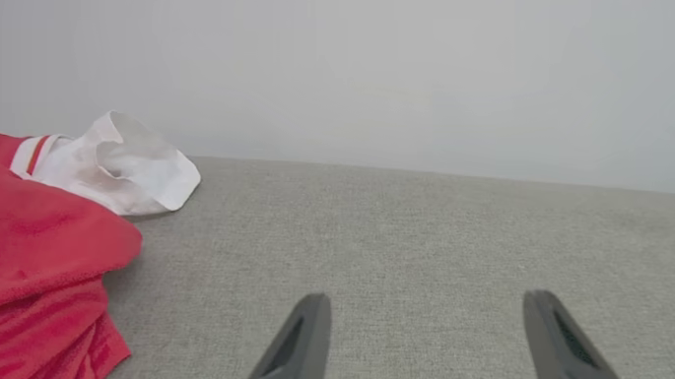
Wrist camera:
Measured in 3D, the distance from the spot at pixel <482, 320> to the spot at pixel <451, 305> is 0.020 m.
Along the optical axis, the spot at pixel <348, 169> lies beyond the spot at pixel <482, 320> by 0.196 m.
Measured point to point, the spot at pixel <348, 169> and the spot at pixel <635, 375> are 0.297 m apart.
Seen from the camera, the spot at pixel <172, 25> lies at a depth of 0.613 m.
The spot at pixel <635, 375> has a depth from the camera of 0.228 m.
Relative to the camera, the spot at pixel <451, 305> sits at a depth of 0.276 m.
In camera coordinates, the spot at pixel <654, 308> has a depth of 0.274 m.
